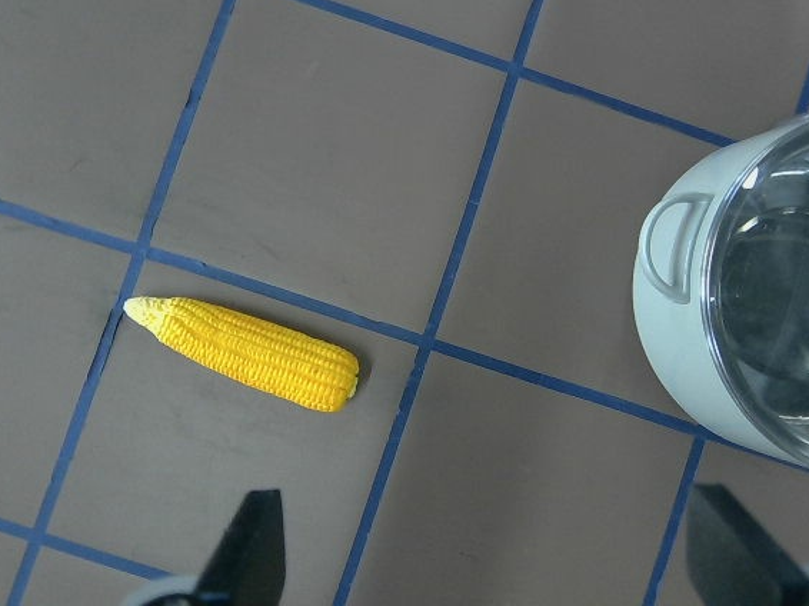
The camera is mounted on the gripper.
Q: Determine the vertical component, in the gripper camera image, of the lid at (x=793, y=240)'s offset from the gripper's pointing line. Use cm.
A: up by 3.9 cm
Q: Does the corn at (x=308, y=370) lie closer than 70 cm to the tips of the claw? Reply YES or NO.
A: YES
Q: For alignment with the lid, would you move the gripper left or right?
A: right
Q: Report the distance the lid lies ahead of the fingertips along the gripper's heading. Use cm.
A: 35.6 cm
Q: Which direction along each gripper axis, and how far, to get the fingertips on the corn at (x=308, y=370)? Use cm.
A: left by 10.1 cm; down by 5.4 cm; forward by 32.1 cm
